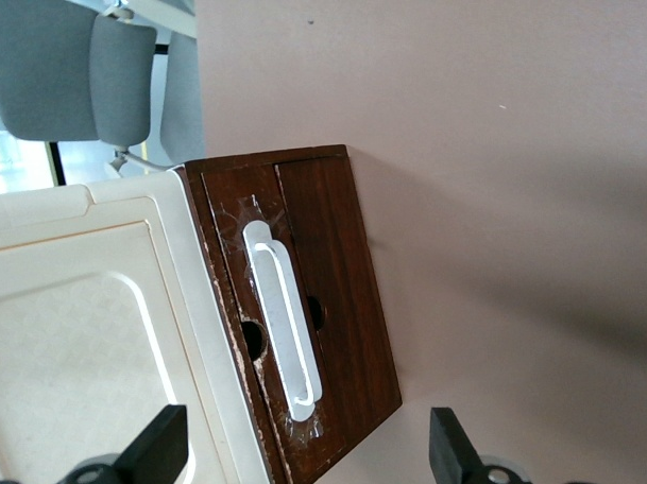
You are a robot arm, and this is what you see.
1. Tell me the along-axis distance from the gripper's tips to the white bar handle located at (273, 270).
approximately 241 millimetres
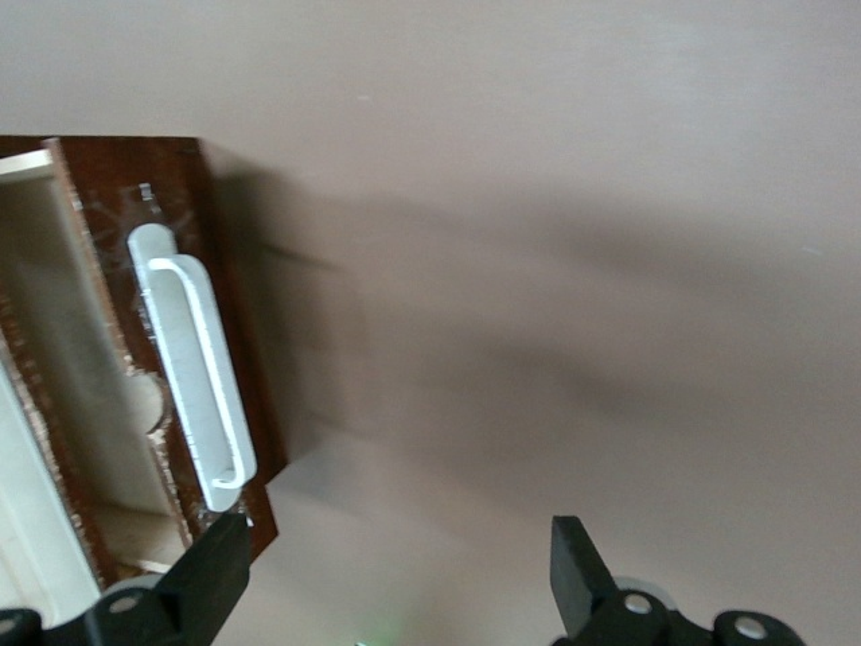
2. Tell me the along-axis distance from the gripper's tips to the white bar handle located at (175, 283).
approximately 192 millimetres
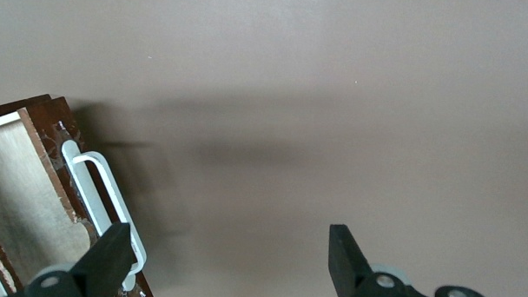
3. Tell me the along-axis distance from the gripper's tips to the white bar handle located at (75, 160).
approximately 234 millimetres
